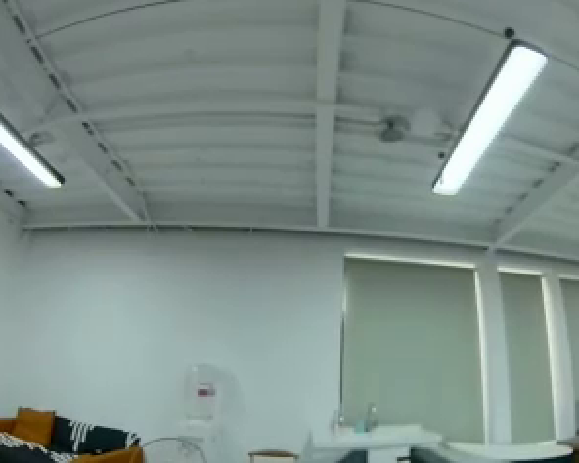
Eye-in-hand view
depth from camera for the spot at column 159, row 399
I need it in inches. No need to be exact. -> about 96 in
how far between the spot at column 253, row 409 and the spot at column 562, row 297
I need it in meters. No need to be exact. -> about 3.83 m
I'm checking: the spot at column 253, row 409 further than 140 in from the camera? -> nope
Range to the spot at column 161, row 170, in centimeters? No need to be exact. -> about 271 cm
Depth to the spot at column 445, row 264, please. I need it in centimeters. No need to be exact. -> about 294 cm
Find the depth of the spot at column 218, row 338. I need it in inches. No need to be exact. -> about 106 in
